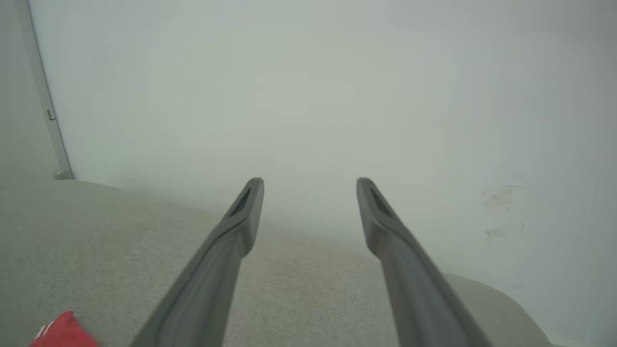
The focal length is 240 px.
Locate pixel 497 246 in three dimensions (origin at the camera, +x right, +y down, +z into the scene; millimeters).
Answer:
(467, 190, 559)

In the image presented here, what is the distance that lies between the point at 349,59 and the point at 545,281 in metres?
0.725

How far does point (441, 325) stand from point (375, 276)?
0.388 meters

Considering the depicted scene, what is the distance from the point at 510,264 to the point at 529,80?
0.434 m

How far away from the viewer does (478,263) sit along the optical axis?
1.917 feet

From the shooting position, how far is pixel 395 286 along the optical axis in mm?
69

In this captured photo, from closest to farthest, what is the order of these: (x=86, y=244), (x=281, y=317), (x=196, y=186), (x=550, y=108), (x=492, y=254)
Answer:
(x=281, y=317) < (x=86, y=244) < (x=550, y=108) < (x=492, y=254) < (x=196, y=186)

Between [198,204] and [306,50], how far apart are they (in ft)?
1.830

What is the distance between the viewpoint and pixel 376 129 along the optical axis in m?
0.549

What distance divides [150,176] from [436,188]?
86.2cm

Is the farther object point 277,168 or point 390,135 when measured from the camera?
point 277,168

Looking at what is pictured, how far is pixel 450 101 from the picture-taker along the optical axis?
0.492 m

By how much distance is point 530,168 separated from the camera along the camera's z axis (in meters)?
0.491

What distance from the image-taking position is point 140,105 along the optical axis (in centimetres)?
70.4

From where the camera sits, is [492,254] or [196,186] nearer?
[492,254]

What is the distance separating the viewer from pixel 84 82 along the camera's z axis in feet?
2.413

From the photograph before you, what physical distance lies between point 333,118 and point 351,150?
88mm

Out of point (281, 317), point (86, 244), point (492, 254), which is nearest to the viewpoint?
point (281, 317)

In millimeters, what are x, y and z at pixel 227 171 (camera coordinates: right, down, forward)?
(-231, 5, 689)

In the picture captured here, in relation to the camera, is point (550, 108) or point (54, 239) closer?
point (54, 239)

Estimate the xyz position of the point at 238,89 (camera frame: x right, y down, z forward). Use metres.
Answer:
(-0.176, -0.206, 0.605)

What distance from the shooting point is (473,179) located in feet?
1.734

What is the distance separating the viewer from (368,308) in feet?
1.100
